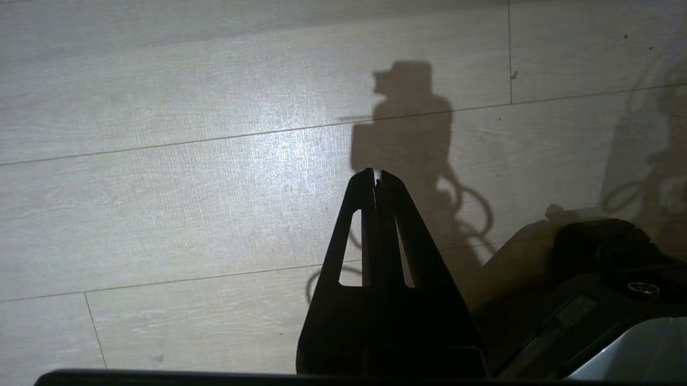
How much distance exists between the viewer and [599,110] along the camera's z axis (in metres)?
0.482

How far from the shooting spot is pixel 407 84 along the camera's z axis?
1.545ft

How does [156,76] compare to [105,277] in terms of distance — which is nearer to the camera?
[156,76]

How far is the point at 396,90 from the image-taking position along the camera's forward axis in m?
0.472

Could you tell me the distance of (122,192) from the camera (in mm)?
495

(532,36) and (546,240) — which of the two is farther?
(546,240)

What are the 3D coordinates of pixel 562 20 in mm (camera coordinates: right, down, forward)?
(287, -231, 457)

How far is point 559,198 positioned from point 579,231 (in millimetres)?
67

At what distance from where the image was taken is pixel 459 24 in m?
0.456

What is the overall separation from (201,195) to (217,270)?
0.114 metres

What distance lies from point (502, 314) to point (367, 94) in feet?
1.188

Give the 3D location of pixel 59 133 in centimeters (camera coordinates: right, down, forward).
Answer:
(-39.2, -8.6, 47.7)

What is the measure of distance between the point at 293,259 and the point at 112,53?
368 millimetres

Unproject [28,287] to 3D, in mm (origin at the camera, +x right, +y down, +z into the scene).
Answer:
(-478, 138, 524)

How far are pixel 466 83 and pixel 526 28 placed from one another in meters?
0.104

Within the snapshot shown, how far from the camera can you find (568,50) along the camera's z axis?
46.5 cm

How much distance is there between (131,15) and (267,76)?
0.187m

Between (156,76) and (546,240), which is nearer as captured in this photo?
(156,76)

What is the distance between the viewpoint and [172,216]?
1.649 ft

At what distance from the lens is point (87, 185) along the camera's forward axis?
492 mm

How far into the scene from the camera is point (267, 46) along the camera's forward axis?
1.502 ft
